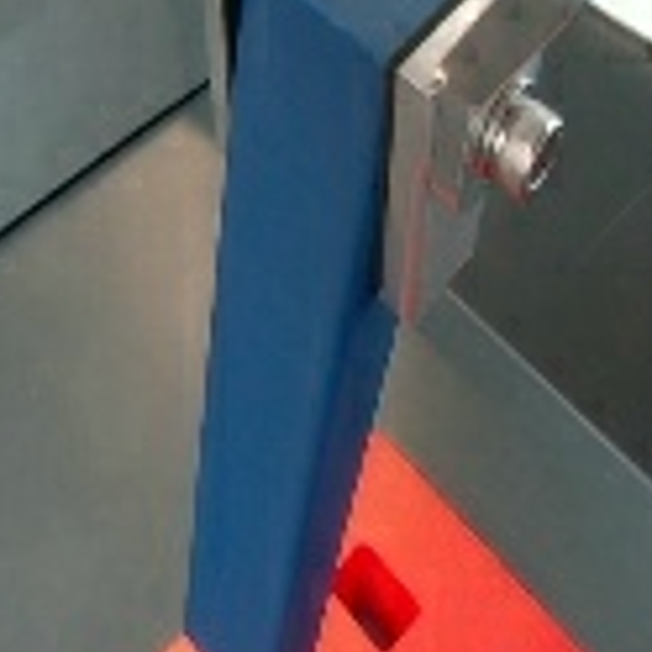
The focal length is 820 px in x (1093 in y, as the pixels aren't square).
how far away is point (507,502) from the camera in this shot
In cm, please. 43.0 centimeters
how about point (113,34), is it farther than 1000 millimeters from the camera no
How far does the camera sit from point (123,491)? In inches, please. 17.0 inches
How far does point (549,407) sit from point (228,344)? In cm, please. 33.0 centimeters
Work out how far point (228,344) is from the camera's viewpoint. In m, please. 0.165 meters
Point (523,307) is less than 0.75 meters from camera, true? yes
